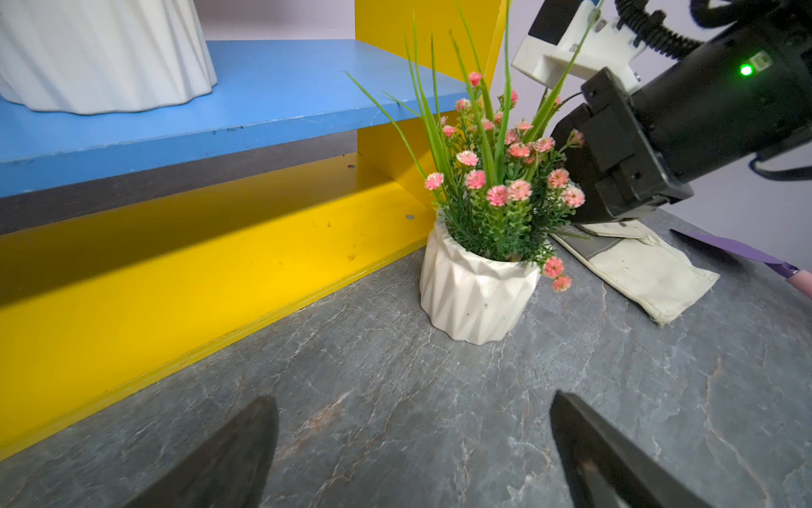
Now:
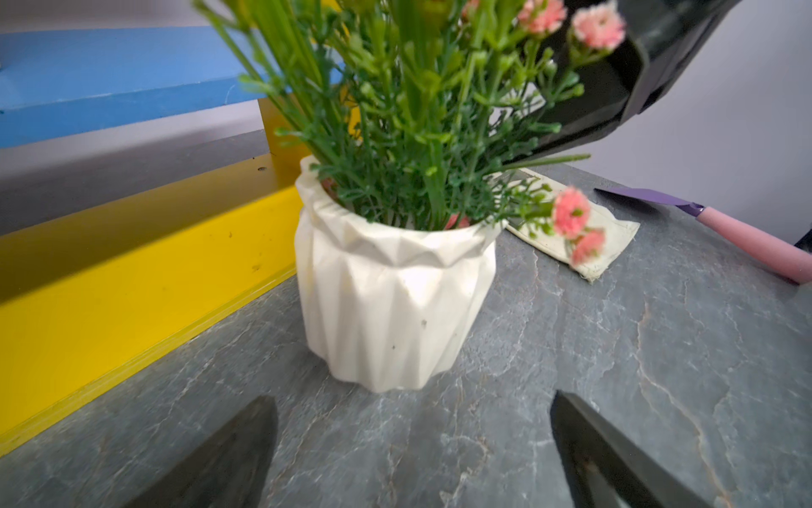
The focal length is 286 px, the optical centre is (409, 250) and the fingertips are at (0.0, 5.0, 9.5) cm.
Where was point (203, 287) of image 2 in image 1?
[309, 267]
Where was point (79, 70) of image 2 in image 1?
[268, 90]
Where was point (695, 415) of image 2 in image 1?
[764, 479]
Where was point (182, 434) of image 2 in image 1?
[297, 387]
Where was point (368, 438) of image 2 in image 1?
[445, 425]
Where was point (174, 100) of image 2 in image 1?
[338, 122]
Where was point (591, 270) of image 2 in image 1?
[662, 314]
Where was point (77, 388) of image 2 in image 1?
[224, 333]
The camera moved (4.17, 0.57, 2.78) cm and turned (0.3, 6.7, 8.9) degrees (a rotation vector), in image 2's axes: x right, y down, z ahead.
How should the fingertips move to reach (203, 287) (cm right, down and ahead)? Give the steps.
In image 1: (309, 267)
Lens distortion: small
Without the rotation = (309, 267) rotated by (-0.3, -6.7, -8.9) degrees = (274, 288)
Shift in x = 274 - 203 = 71 px
Pixels from centre = 274 - 409 = -135 px
Depth = (focal length * move right - pixels from centre * move ahead) / shift = (286 * 4.17 - (-135) * 2.78) / 71 = (1192.62 - (-375.3)) / 71 = 1567.92 / 71 = 22.1 cm
Right of the camera ~ -16.0 cm
Down from the camera ~ 2.7 cm
Offset = (right, down, depth) - fingertips = (-16.0, 2.7, 22.1) - (0.0, 5.0, 9.5) = (-16.0, -2.3, 12.6) cm
Would closing now pinch that exact spot? no
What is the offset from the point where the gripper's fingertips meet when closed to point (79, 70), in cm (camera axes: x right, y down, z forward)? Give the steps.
In image 1: (268, 90)
Lens distortion: small
Without the rotation = (268, 90) rotated by (-0.3, -6.7, -8.9) degrees = (199, 108)
Shift in x = 199 - 79 = 120 px
Pixels from centre = 199 - 409 = -210 px
Depth = (focal length * move right - pixels from centre * move ahead) / shift = (286 * 4.17 - (-210) * 2.78) / 120 = (1192.62 - (-583.8)) / 120 = 1776.42 / 120 = 14.8 cm
Right of the camera ~ -17.2 cm
Down from the camera ~ -8.7 cm
Offset = (right, down, depth) - fingertips = (-17.2, -8.7, 14.8) - (0.0, 5.0, 9.5) = (-17.2, -13.7, 5.3) cm
Would closing now pinch that exact spot? no
